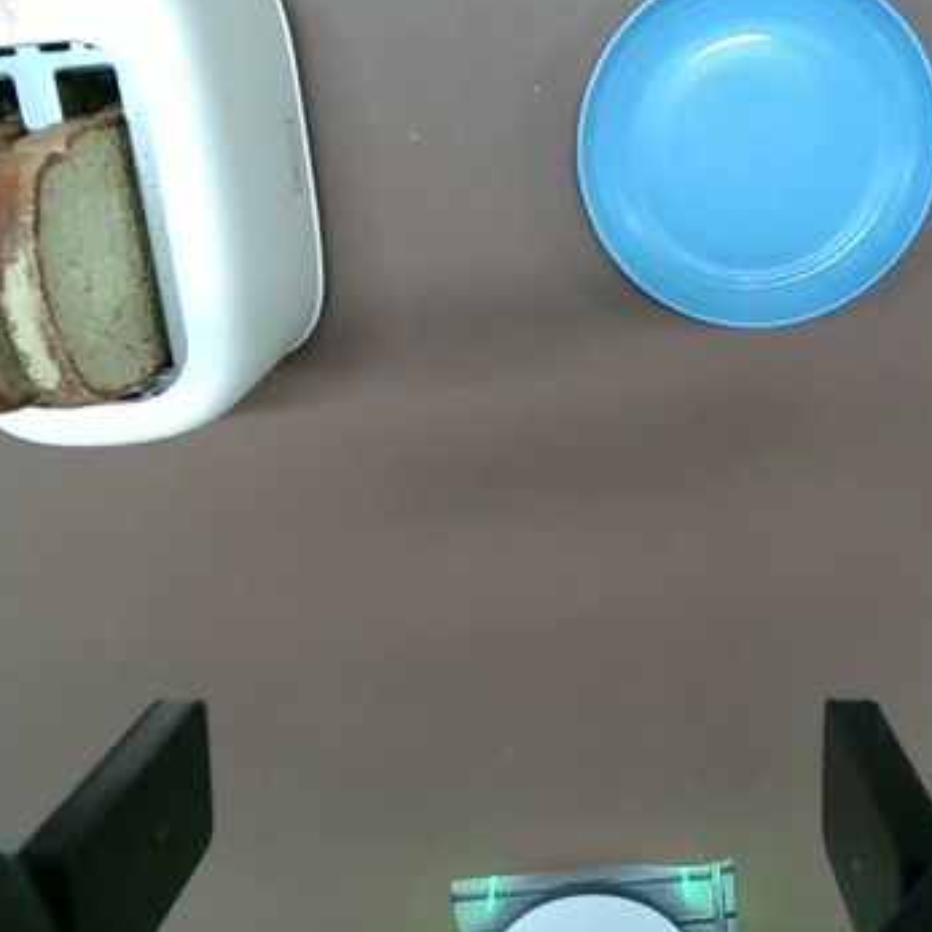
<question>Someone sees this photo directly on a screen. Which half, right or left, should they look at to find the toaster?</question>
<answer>left</answer>
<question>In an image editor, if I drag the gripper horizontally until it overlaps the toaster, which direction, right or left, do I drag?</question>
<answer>left</answer>
